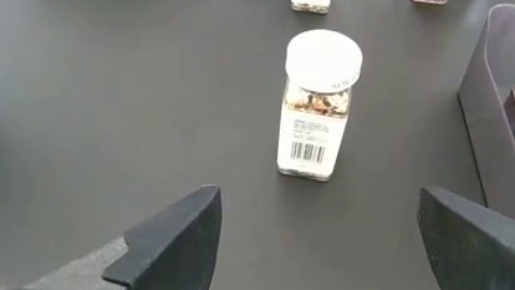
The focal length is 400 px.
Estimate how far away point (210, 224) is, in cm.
9.5
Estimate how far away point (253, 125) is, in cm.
34.0
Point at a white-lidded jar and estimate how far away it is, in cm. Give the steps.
Pixel: (324, 54)
Edge pixels: (282, 98), (349, 109)
Size in pixels = √((349 − 282)² + (109 − 98)²) = 68 px
Real size ≈ 4.2 cm
Distance = focal length × real size ÷ size in pixels = 400 × 4.2 ÷ 68 = 24.7 cm
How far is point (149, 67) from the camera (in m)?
0.376
